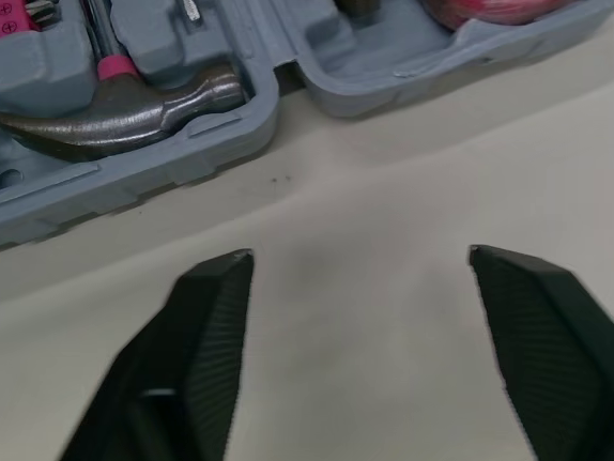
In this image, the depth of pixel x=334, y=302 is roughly 12 cm.
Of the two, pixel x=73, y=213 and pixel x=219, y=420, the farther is pixel x=73, y=213.
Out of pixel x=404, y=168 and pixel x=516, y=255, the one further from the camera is pixel x=404, y=168.
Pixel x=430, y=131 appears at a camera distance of 14 cm.
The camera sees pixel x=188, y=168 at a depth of 13 cm.
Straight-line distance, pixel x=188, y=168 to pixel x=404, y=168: 7 cm.
